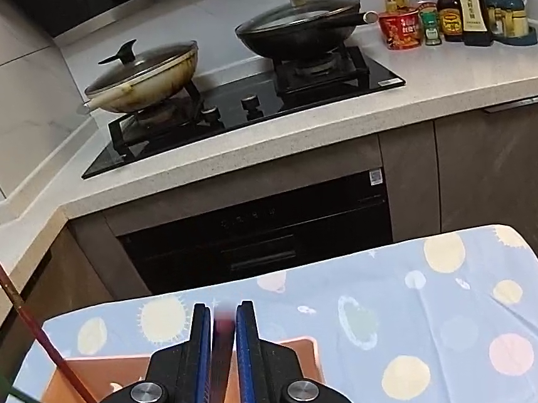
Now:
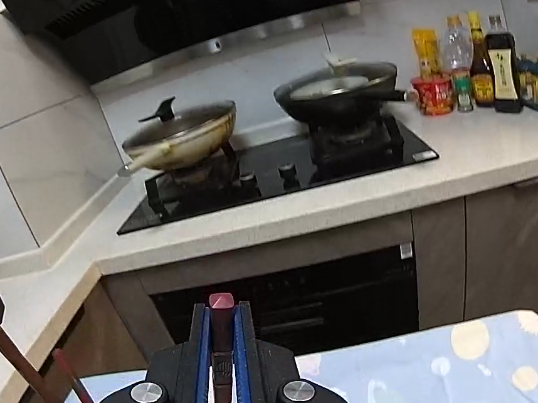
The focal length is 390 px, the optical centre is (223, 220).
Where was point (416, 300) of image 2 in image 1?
[390, 226]
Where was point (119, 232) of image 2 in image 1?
[84, 176]
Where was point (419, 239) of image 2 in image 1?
[389, 166]
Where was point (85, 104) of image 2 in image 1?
[48, 56]
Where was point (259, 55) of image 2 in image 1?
out of view
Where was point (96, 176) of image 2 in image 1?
[62, 126]
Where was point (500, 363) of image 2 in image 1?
[479, 277]
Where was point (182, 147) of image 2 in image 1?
[143, 85]
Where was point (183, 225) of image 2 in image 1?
[147, 162]
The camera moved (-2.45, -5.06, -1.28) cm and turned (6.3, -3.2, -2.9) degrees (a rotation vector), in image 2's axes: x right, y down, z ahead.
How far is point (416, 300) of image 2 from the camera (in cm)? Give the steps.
Same point in image 1: (390, 226)
Lens distortion: too large to triangulate
Estimated depth ≈ 78.4 cm
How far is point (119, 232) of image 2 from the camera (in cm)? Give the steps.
Same point in image 1: (84, 176)
Lens distortion: too large to triangulate
Estimated depth ≈ 92.1 cm
